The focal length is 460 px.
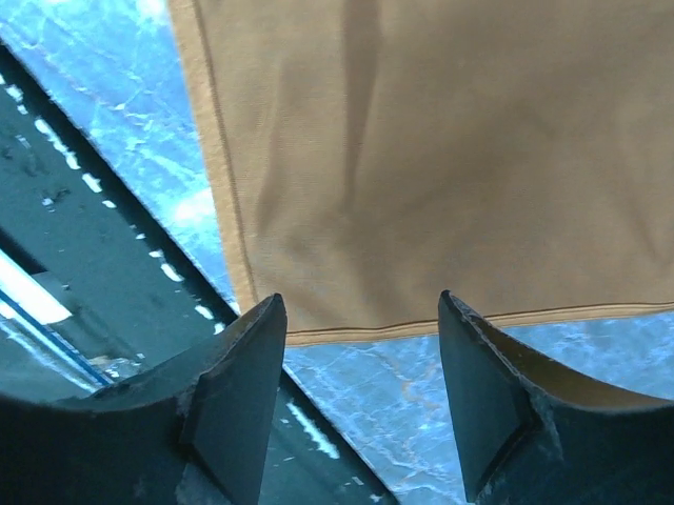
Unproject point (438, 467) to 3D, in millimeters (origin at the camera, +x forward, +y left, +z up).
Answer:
(239, -55, -115)

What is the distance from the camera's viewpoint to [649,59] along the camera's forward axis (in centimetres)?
13.8

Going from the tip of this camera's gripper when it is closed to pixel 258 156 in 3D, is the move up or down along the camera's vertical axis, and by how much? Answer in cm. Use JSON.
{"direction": "up", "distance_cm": 5.0}

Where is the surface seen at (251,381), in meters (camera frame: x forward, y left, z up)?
(0.105, 0.019, -0.029)

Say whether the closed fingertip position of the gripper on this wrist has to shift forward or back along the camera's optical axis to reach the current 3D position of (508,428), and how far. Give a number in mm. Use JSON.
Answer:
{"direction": "back", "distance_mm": 73}

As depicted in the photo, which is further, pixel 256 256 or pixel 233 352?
pixel 256 256

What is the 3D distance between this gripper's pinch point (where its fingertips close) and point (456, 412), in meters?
0.046

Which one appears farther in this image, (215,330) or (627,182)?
(215,330)

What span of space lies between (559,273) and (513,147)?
0.059 metres

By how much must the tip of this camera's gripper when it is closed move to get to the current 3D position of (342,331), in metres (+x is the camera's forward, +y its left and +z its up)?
(0.042, 0.005, -0.016)

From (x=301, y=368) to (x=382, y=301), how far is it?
5.0 centimetres

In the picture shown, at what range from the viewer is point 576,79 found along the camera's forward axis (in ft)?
0.463

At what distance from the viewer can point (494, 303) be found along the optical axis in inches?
7.29

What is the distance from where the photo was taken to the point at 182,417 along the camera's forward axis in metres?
0.068

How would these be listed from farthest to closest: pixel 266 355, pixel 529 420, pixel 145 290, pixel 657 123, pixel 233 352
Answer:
pixel 145 290 > pixel 657 123 > pixel 266 355 > pixel 233 352 > pixel 529 420

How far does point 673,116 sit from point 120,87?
7.12 inches

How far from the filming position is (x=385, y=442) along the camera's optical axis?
0.747 ft

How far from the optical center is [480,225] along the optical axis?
167mm

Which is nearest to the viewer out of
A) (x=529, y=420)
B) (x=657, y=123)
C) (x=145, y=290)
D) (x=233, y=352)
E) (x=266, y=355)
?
(x=529, y=420)

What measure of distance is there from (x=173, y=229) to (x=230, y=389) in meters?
0.094

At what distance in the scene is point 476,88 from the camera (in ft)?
0.470

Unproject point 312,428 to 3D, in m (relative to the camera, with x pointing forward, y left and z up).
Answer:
(0.221, 0.012, -0.086)

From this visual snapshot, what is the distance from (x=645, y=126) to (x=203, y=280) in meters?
0.169

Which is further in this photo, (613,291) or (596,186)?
(613,291)

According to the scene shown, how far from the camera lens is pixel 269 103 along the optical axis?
0.146m

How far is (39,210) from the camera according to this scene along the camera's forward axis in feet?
0.537

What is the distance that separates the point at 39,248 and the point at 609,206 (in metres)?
0.210
